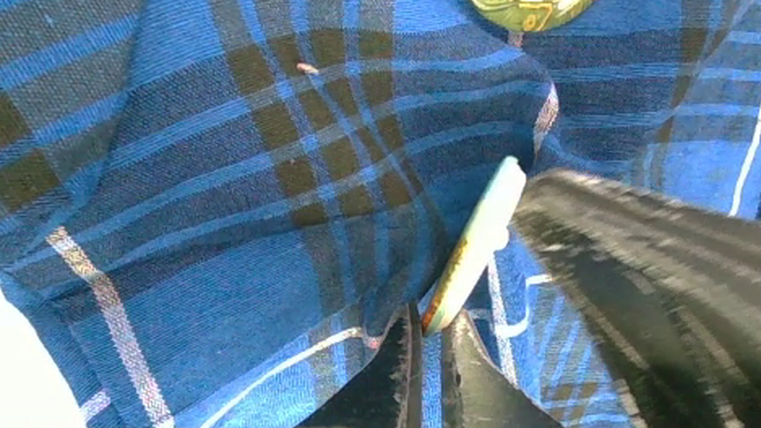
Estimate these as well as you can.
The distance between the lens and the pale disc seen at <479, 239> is 0.134 m.
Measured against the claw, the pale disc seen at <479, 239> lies right.
